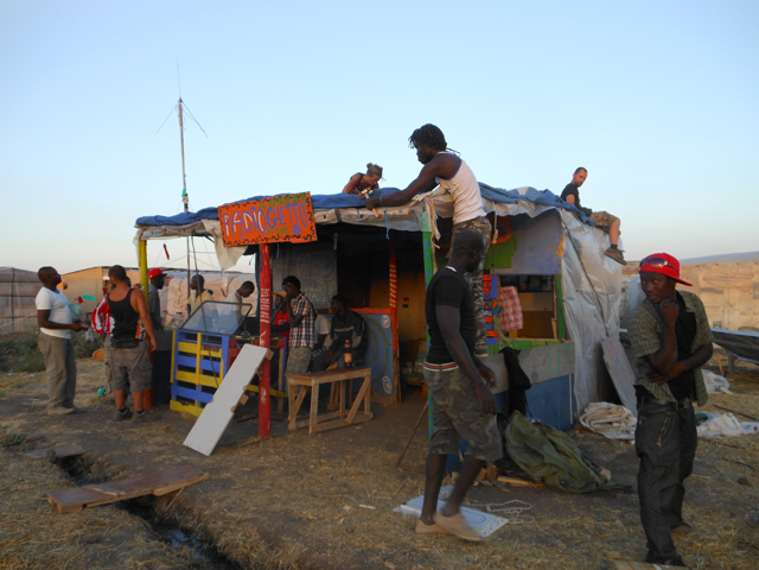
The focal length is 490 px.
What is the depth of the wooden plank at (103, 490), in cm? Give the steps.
Opposite edges: (87, 484), (124, 493)
Real size ~ 33.1 cm
Size in the image = sqrt((124 - 87)**2 + (493 - 484)**2) = 38 px
Distance = focal length * real size / size in the image = 490 * 33.1 / 38 = 426.8 cm
